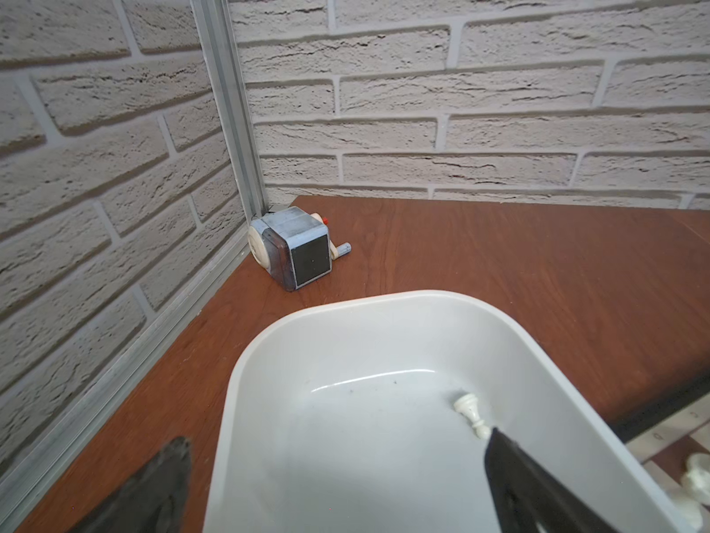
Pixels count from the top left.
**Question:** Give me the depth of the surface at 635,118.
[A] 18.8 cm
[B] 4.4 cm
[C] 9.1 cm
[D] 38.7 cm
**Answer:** D

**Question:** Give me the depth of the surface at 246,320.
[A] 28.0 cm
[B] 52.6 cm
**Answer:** A

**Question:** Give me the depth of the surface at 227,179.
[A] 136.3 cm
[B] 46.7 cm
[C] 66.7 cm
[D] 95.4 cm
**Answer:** B

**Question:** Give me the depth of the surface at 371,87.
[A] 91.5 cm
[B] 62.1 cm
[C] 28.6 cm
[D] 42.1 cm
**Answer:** D

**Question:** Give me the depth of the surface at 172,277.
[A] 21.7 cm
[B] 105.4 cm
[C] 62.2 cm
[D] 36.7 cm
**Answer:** D

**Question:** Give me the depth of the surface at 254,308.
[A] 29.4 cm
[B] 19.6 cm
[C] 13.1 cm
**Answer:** A

